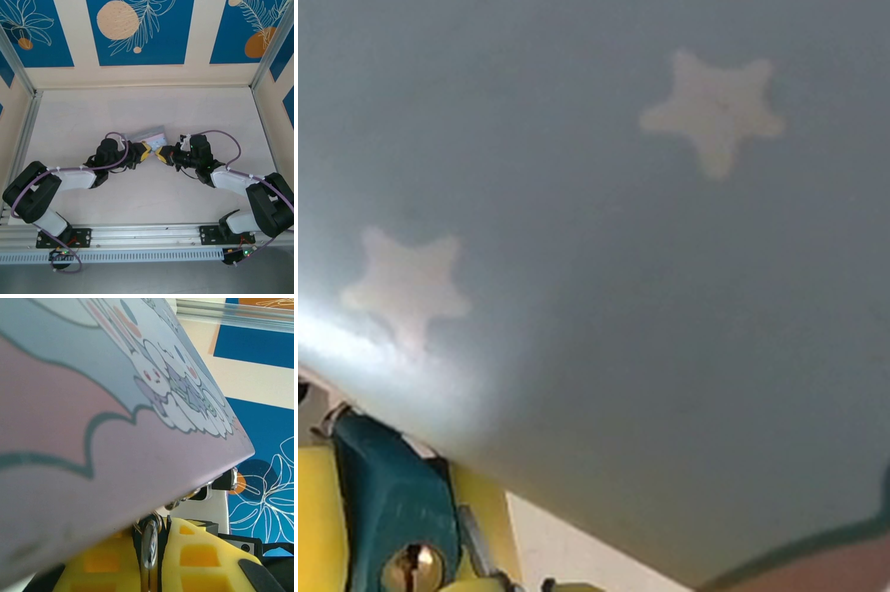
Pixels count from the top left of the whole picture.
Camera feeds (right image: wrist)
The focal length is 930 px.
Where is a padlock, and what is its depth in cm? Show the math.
Pixel: (390, 517)
Edges: (346, 519), (459, 508)
Size in the image = √((459 − 346)² + (519 − 508)²) = 114 px
Real size ≈ 1.3 cm
Distance = focal length × real size / size in the image = 930 × 1.3 / 114 = 10.6 cm
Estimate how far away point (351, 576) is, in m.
0.111
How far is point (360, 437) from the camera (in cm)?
11.4
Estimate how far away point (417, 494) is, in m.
0.109
